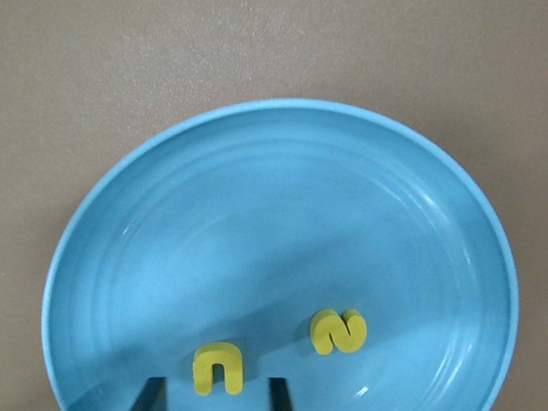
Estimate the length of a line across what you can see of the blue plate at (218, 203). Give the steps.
True size ≈ 19.0 cm
Edges: (41, 318), (514, 267)
Size in pixels = √((514 − 41)² + (318 − 267)²) = 476 px
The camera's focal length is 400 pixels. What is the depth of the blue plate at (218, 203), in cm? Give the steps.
Depth = focal length × true size / size in pixels = 400 × 19.0 / 476 = 16.0 cm
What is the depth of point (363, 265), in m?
0.176
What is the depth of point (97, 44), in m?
0.153
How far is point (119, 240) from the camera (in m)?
0.164
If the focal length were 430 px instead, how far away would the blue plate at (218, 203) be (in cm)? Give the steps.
Depth = focal length × true size / size in pixels = 430 × 19.0 / 476 = 17.2 cm
